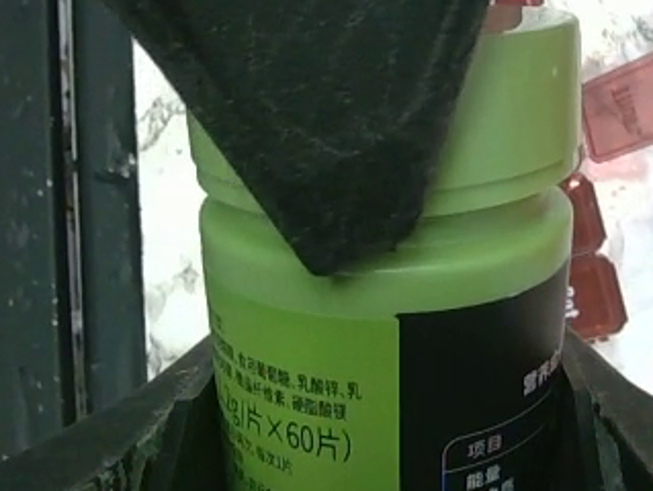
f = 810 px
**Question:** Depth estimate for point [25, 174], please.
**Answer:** In this image, the depth of point [25, 174] is roughly 34.5 cm.

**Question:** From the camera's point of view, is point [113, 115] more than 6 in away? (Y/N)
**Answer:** Y

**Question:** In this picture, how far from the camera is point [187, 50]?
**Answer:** Looking through the camera, point [187, 50] is about 6.9 cm away.

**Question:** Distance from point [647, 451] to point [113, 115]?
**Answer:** The estimated distance from point [647, 451] to point [113, 115] is 29.5 cm.

